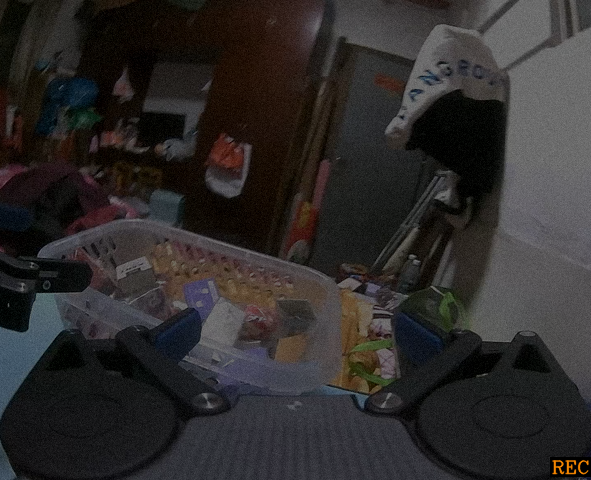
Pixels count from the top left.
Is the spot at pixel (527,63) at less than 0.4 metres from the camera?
No.
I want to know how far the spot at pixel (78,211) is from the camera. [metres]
Approximately 0.97 metres.
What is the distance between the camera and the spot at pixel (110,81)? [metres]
Approximately 2.31 metres.
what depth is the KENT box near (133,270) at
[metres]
Approximately 0.25 metres.
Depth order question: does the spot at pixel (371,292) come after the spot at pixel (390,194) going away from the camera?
No.
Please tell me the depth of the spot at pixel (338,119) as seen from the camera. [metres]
Approximately 2.39 metres.
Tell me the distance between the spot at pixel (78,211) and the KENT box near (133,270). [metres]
Approximately 1.01 metres.
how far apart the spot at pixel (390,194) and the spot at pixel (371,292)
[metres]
Approximately 1.29 metres.
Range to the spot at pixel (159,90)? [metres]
Approximately 2.72 metres.
